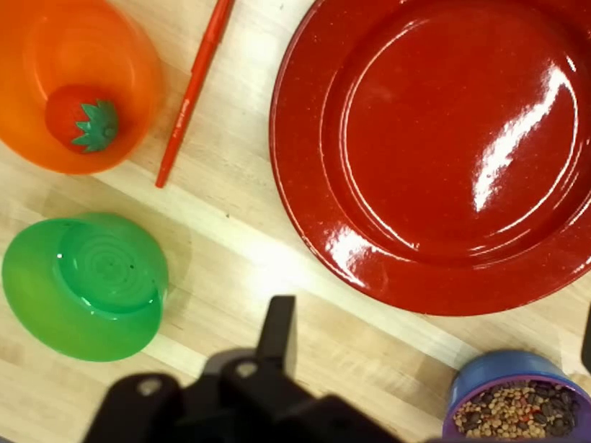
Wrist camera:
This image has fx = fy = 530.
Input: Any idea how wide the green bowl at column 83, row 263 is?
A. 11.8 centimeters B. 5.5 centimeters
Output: A.
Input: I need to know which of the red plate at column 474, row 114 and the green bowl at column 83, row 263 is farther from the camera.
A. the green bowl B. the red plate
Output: A.
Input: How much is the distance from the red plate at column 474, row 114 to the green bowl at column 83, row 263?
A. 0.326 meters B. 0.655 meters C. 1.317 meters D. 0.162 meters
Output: A.
